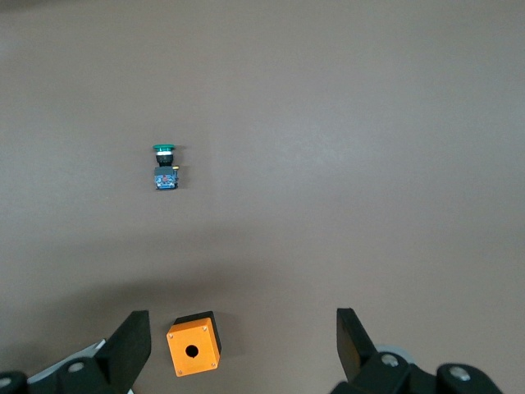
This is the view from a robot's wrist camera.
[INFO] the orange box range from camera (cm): 53.9
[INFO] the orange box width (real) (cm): 8.3
